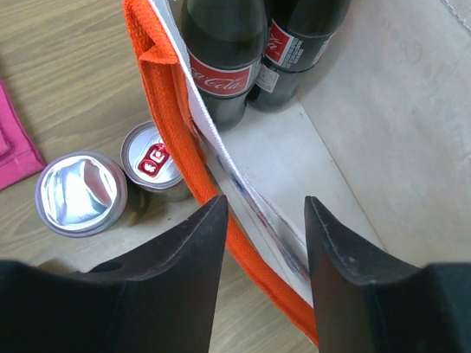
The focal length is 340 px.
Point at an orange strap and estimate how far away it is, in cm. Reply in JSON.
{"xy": [157, 57], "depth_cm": 13.8}
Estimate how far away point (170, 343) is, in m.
0.07
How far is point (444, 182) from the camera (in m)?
0.28
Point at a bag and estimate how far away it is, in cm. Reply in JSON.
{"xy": [416, 130], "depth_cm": 28.5}
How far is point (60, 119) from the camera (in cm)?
35.9
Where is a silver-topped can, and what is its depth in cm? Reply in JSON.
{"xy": [85, 195], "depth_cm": 21.5}
